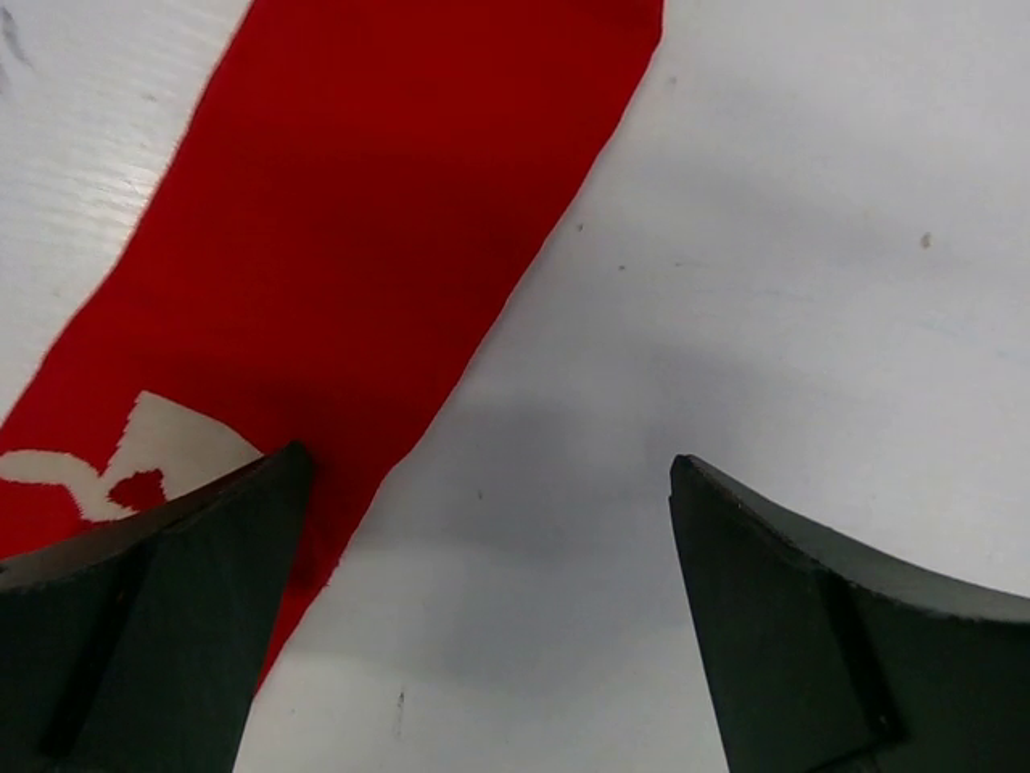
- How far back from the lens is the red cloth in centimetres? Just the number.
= 14.5
